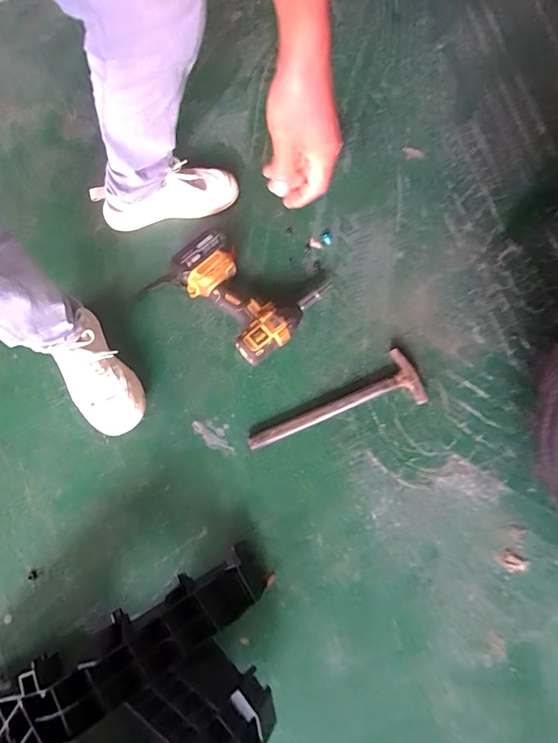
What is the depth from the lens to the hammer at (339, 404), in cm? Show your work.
Edge pixels: (247, 438), (425, 389)
Physical size across the view ≈ 30.7 cm
Apparent size = √((425 - 247)² + (438 - 389)²) = 185 px
Focal length ≈ 430 px
Distance from the camera = focal length · physical size / apparent size = 430 · 30.7 / 185 = 71.4 cm
